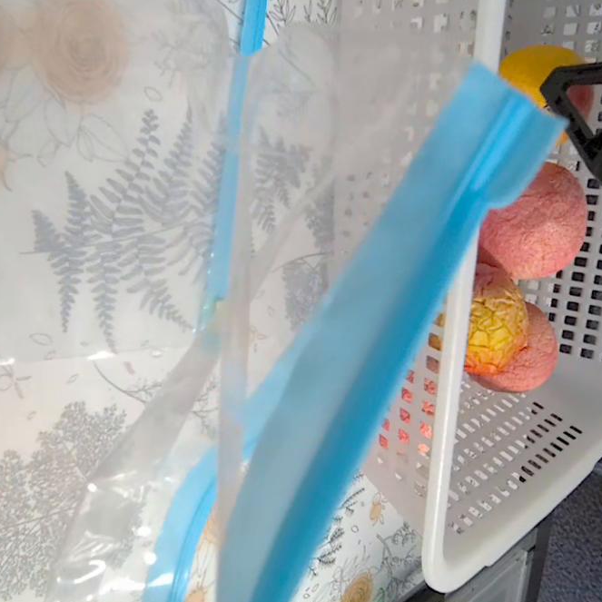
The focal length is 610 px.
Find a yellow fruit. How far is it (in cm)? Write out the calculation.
Location: (500, 309)
Endpoints: (492, 374), (504, 273)
Size in the image = sqrt((504 - 492)**2 + (374 - 273)**2) = 102 px
True size ~ 5.9 cm
Depth = focal length * true size / size in the image = 610 * 5.9 / 102 = 35.3 cm
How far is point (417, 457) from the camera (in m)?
0.29
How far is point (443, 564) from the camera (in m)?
0.29
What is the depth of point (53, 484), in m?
0.27
